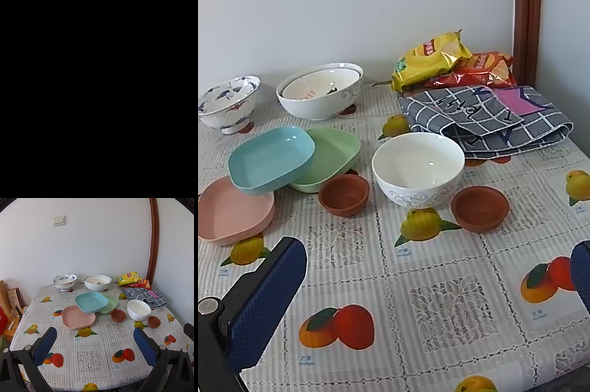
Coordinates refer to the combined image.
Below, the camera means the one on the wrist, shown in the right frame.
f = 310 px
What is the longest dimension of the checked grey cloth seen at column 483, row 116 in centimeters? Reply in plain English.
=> It's about 28.4 cm long.
